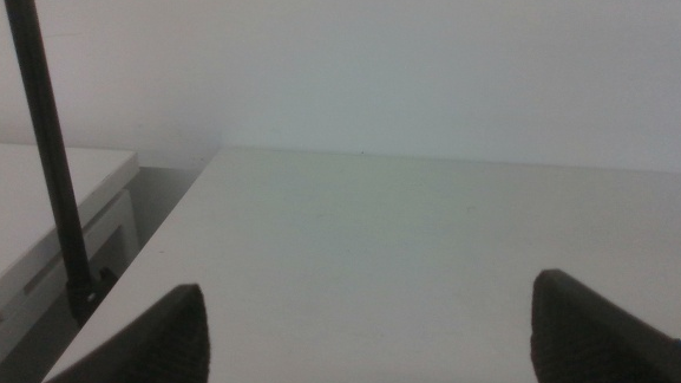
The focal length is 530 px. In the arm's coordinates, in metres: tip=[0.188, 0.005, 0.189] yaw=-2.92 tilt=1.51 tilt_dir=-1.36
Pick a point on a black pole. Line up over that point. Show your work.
Black pole: at (45, 142)
Where the gripper would land: below the image
Error right in the image ≈ -0.246 m
Error up in the image ≈ 0.308 m
Image right, in the arm's axes = (cos(yaw), sin(yaw)) = (cos(-2.92), sin(-2.92)) = (-0.976, -0.220)
Image up, in the arm's axes = (-sin(yaw), cos(yaw)) = (0.220, -0.976)
Move = error right · image right + error up · image up = -0.246 · (-0.976, -0.220) + 0.308 · (0.220, -0.976) = (0.308, -0.246) m
New position = tip + move = (0.188, 0.005) + (0.308, -0.246) = (0.496, -0.241) m
Distance to move = √(0.308² + (-0.246)²) = 0.394 m
Lined up before moving (within 0.02 m)? 0.394 ≥ 0.02, so no
